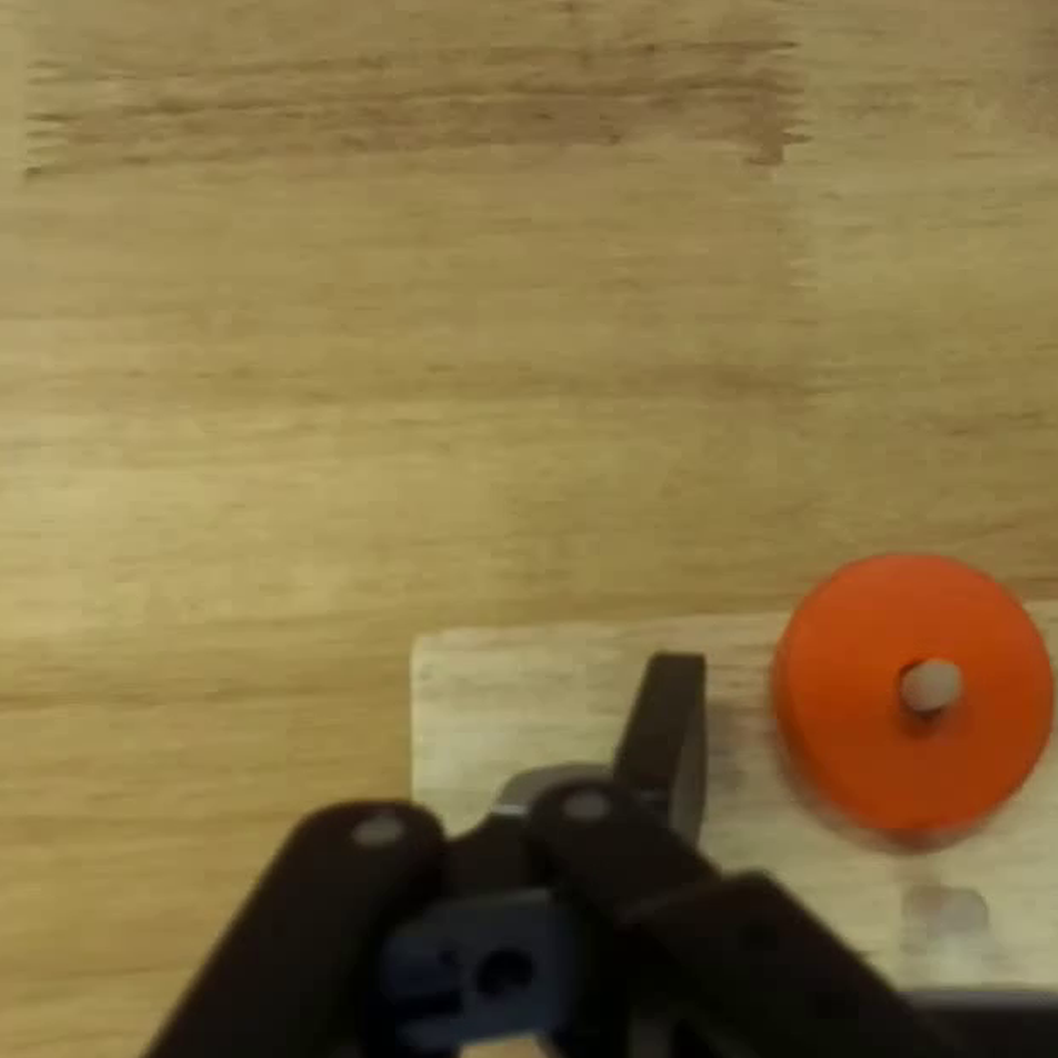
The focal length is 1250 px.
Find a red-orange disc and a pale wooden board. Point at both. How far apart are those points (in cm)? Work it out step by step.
Red-orange disc: pixel (868, 740), depth ≈ 18.6 cm
Pale wooden board: pixel (527, 704), depth ≈ 19.9 cm
Difference across the image ≈ 5.3 cm
Depth difference = 19.9 − 18.6 = 1.3 cm
Straight-line distance = √(difference across the image² + depth difference²) = √(5.3² + 1.3²) = 5.5 cm
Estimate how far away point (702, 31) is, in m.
0.231
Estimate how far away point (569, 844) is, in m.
0.114
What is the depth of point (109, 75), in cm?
21.5
